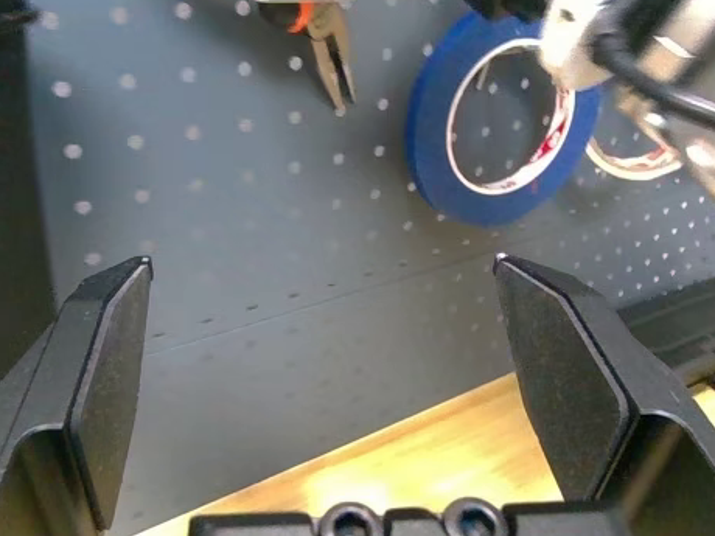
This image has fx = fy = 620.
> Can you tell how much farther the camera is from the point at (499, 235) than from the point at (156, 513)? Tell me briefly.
Close to 64 millimetres.
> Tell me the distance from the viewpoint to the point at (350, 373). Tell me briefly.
It's 393 millimetres away.
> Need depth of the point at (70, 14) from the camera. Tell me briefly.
About 206 millimetres.
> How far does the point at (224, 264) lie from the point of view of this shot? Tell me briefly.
295 millimetres.
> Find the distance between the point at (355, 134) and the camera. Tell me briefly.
Its depth is about 305 millimetres.
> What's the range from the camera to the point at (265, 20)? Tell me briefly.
About 251 millimetres from the camera.
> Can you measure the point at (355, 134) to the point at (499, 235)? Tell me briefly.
Just about 153 millimetres.
